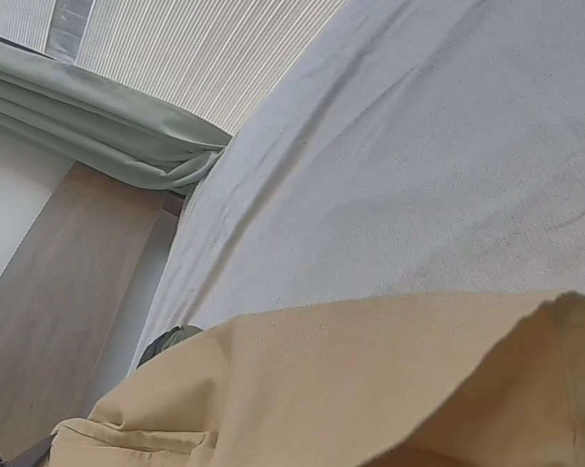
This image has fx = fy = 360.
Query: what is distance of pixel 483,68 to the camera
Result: about 321 mm
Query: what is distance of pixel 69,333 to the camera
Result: about 917 mm
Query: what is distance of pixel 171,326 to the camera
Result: about 732 mm
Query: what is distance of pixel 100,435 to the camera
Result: about 247 mm
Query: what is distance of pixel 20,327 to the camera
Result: about 841 mm
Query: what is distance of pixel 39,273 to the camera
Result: about 972 mm
